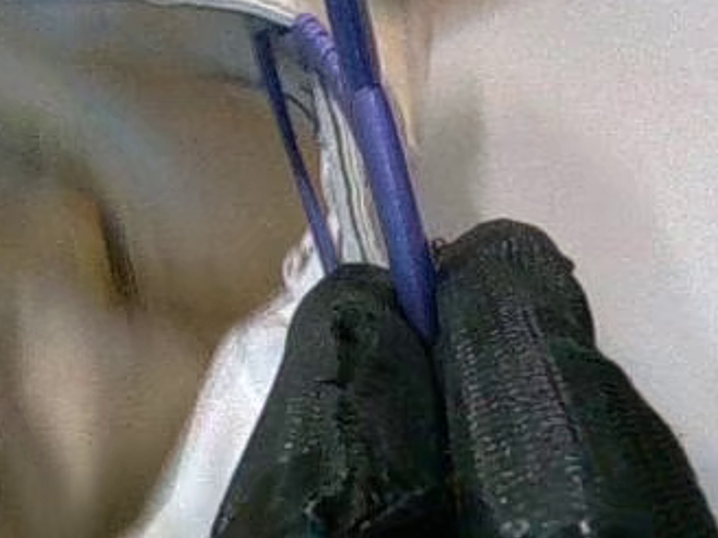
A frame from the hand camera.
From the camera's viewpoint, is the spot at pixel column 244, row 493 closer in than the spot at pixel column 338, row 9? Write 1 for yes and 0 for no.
1
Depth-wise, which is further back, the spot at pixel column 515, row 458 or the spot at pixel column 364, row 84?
The spot at pixel column 364, row 84
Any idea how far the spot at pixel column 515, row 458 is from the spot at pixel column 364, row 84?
4.8 cm
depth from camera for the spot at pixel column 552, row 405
6.4 cm
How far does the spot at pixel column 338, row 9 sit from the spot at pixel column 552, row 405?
5.0 cm
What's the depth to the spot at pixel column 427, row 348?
8.1 cm
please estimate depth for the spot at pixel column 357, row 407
6.7 cm
